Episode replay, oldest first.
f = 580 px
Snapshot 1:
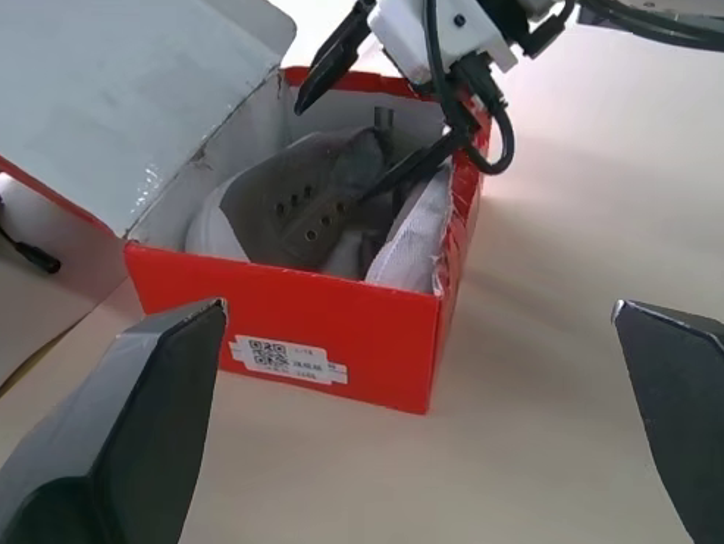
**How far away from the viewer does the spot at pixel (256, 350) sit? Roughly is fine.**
Roughly 279mm from the viewpoint.

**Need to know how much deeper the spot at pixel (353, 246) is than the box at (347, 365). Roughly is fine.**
Approximately 63mm.

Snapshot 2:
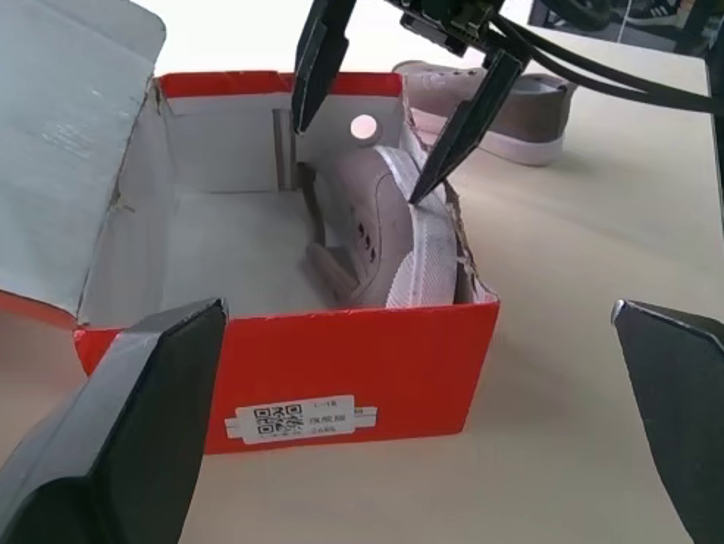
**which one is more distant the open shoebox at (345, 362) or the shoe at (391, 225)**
The shoe, it's more distant.

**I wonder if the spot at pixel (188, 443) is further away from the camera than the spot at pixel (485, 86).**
no

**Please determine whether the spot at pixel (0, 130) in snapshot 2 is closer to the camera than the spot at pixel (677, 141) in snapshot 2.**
yes

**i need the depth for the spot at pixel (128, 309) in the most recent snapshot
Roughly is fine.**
It's 245mm away.

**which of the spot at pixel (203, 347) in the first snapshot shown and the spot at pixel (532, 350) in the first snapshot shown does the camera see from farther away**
The spot at pixel (532, 350) in the first snapshot shown is the more distant one.

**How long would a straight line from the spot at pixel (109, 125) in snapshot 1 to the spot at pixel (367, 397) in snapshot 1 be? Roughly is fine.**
Around 175mm, point to point.

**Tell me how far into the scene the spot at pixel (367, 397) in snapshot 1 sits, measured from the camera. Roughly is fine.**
Maybe 280mm.

